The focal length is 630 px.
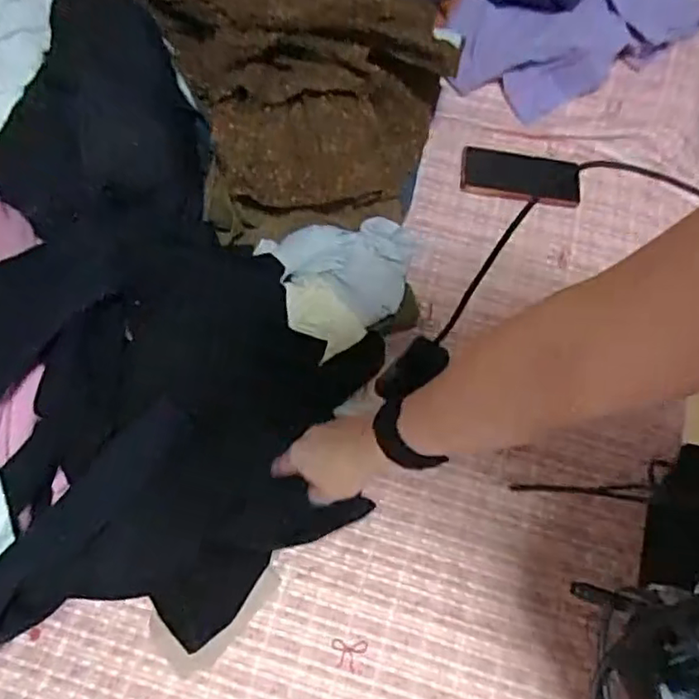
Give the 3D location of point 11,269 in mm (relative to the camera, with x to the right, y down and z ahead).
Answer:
(-302, -72, 560)

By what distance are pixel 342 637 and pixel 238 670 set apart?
0.330ft

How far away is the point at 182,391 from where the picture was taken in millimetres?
614

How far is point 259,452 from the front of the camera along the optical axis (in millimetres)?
627

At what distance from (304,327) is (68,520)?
0.961 ft

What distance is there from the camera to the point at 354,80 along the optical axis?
693mm

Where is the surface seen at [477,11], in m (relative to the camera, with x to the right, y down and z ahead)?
(0.173, -0.457, 0.841)

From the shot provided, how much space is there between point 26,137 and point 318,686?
2.034 ft

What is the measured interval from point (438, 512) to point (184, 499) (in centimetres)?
25.9

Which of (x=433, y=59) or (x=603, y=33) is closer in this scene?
(x=433, y=59)

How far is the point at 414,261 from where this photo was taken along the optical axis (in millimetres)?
795

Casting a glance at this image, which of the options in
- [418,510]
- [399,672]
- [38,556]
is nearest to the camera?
[38,556]

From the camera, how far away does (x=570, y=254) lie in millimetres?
825

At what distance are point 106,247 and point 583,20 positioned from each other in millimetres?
705

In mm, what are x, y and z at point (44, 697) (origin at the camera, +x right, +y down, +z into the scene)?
(-272, 310, 564)

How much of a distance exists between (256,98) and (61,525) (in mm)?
457

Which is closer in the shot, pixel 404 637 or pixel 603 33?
pixel 404 637

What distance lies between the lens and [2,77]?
82.3cm

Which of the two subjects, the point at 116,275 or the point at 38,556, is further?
the point at 116,275

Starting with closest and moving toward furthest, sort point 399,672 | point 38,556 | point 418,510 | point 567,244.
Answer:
point 38,556
point 399,672
point 418,510
point 567,244

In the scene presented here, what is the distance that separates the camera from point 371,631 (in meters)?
0.608

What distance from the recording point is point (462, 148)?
34.74 inches

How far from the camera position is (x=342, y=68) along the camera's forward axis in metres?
0.680
